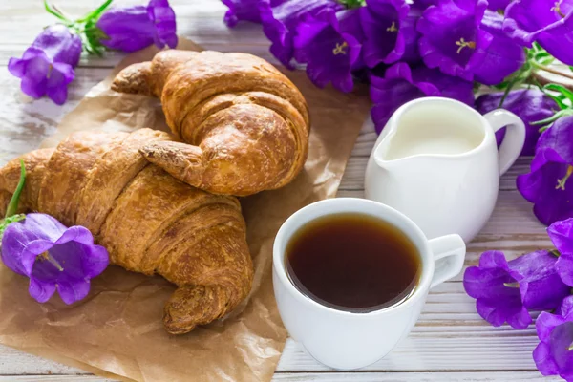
### Checking: how far is the purple bellflower at 514,286 from my camera right now? [centimetres]
62.4 cm.

### Checking: how far is the white ceramic milk jug at 443,164 from my camera right now? [centimetres]
62.4 cm.

### Judging by depth only, is the golden baked croissant at 222,119 nearer to the viewer than the white coffee cup at 349,326? Answer yes or no.
No.

### What distance separates point 474,164 from the camera? [centimetres]
63.1 cm.

### Along the viewing direction, how far away is the black coffee at 352,263? [centimetres]
58.6 cm.

### Report the depth value at point 233,218. [centimetres]
64.7 cm.

### If I drew a straight line from the golden baked croissant at 222,119 to the white coffee cup at 349,326, how long would it be? [centimetres]
16.4 cm.

### Could you tell me how far apart point 183,177 and the purple bellflower at 514,286 really are? [centimetres]
19.6 cm.

